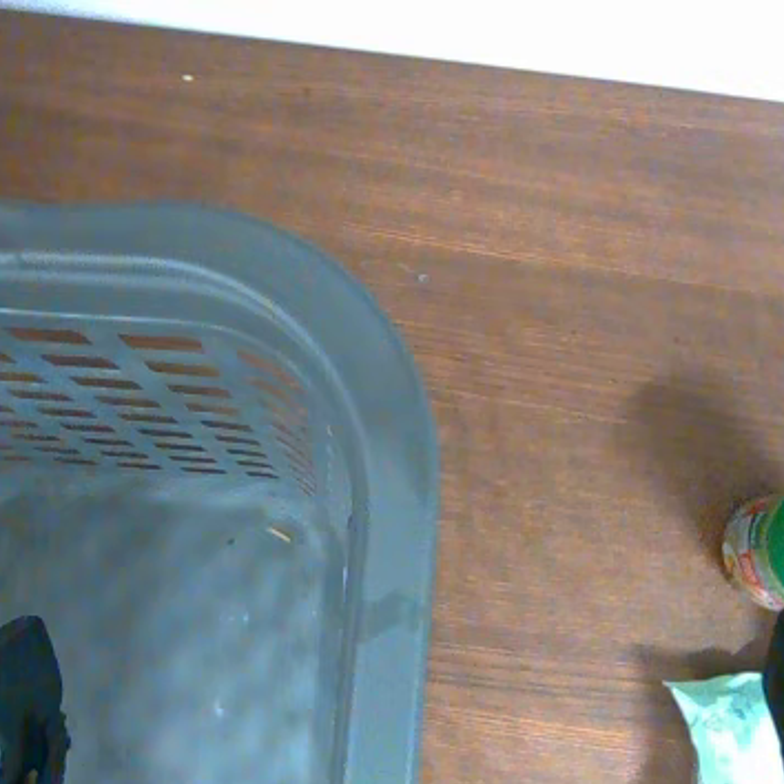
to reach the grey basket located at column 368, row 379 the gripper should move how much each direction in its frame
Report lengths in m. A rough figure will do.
0.01 m to the left, 0.00 m up, 0.09 m forward
